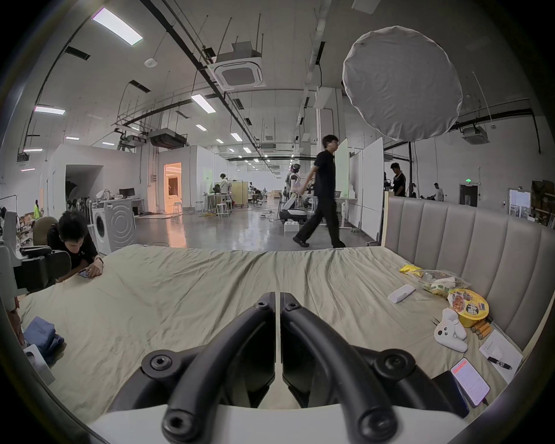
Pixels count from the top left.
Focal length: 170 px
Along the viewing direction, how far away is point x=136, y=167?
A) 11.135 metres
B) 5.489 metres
B) 5.489 metres
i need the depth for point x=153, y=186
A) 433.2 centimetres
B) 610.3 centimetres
B) 610.3 centimetres
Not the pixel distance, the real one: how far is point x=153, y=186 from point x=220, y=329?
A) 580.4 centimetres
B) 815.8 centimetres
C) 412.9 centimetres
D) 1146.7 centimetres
B) 815.8 centimetres
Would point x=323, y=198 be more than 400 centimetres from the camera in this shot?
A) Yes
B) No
B) No
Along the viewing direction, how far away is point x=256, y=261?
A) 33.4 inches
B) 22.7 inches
A) 33.4 inches
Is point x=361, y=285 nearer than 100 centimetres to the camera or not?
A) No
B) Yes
B) Yes
